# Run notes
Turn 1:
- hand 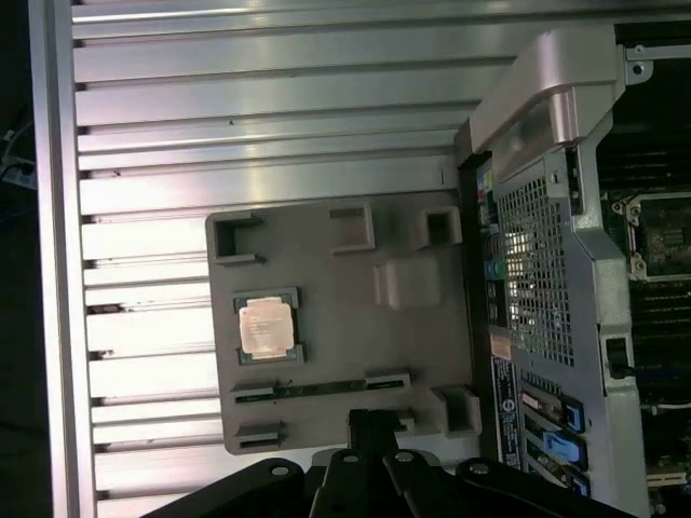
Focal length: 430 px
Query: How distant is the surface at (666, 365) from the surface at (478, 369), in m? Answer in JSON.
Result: {"value_m": 0.160}
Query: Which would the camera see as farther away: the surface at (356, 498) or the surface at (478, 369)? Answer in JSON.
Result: {"value": "surface at (478, 369)"}
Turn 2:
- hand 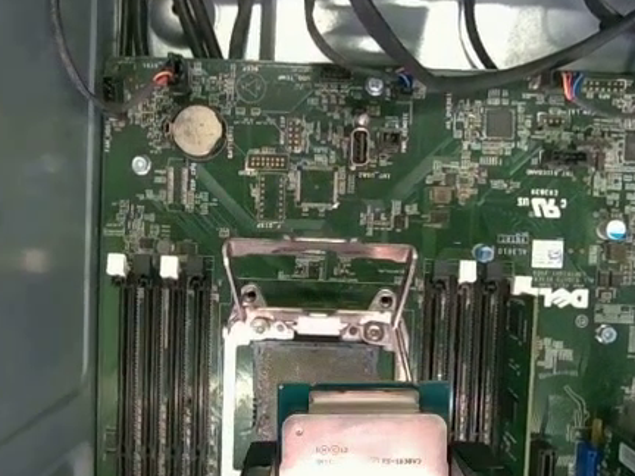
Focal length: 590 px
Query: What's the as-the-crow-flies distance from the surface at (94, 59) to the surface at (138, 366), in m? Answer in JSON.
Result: {"value_m": 0.127}
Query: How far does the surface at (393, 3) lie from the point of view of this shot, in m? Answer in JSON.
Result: {"value_m": 0.253}
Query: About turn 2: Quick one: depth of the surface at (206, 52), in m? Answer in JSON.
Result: {"value_m": 0.252}
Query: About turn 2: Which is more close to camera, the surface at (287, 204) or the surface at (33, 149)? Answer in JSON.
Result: {"value": "surface at (33, 149)"}
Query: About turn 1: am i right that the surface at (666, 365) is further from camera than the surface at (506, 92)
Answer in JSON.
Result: {"value": true}
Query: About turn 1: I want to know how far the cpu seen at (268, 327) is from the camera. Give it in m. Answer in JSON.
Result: {"value_m": 0.352}
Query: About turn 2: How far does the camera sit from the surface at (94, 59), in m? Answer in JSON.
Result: {"value_m": 0.236}
